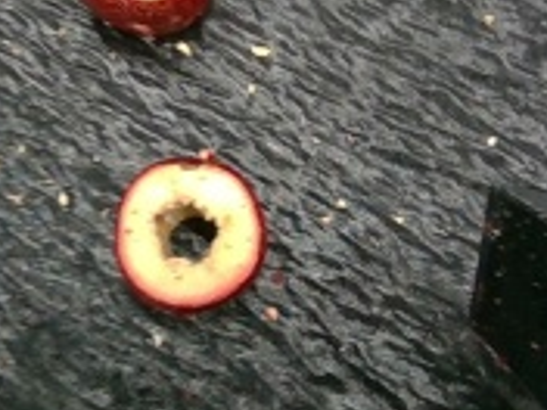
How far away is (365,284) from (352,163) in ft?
0.080

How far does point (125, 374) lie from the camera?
134mm

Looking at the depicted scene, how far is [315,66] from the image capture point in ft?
0.470

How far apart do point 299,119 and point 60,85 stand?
0.052 metres

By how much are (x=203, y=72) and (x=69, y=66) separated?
0.029 m

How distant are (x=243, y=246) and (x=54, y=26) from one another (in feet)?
0.218

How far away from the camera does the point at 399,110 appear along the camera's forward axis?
0.142 m

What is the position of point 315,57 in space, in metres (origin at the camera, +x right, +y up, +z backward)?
(0.008, 0.031, -0.144)

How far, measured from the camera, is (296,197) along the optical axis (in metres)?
0.141

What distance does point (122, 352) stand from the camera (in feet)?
0.442

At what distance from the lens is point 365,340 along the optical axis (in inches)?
5.35

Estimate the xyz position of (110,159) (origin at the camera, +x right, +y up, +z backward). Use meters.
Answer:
(-0.035, 0.010, -0.140)

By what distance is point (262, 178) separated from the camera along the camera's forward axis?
0.141 m

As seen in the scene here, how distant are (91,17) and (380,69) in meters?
0.063

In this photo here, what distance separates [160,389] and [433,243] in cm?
6.1

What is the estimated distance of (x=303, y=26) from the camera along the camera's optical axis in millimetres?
144

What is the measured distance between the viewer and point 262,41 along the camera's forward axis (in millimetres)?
144

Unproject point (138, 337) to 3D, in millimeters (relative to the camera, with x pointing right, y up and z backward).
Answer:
(-27, -27, -135)
